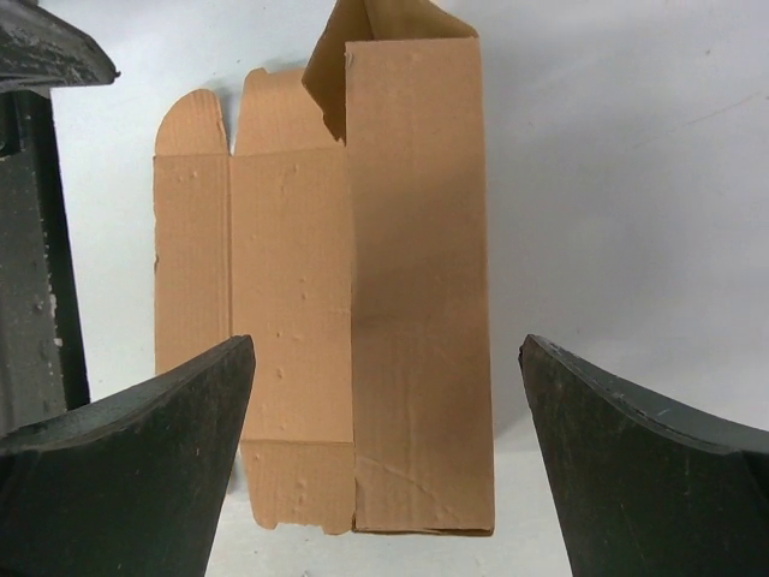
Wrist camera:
**Question:** Give the straight-line distance between the paper box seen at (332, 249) and the tool tip.
**Answer:** 5.4 inches

